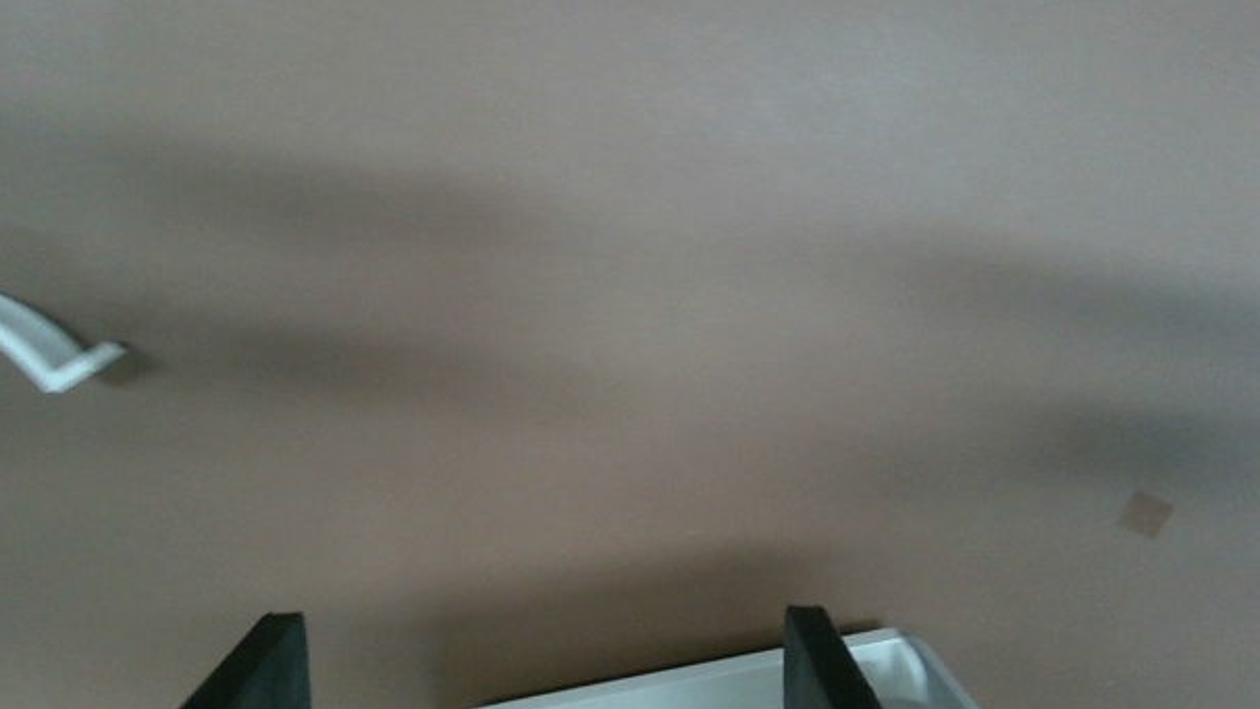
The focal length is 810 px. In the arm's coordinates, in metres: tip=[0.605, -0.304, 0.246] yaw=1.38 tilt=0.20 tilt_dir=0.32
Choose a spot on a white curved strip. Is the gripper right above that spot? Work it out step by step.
White curved strip: pixel (34, 342)
Spot straight below the gripper: (531, 319)
Offset right in the image ~ -0.228 m
Offset up in the image ~ 0.004 m
Image right, in the arm's axes = (cos(yaw), sin(yaw)) = (cos(1.38), sin(1.38)) = (0.190, 0.982)
Image up, in the arm's axes = (-sin(yaw), cos(yaw)) = (-0.982, 0.190)
Move = offset right * image right + offset up * image up = -0.228 * (0.190, 0.982) + 0.004 * (-0.982, 0.190) = (-0.047, -0.223) m
Target = tip + move = (0.605, -0.304) + (-0.047, -0.223) = (0.558, -0.527) m
Distance to move = sqrt((-0.047)**2 + (-0.223)**2) = 0.228 m
Lined up (within 0.02 m)? 0.228 >= 0.02, so no
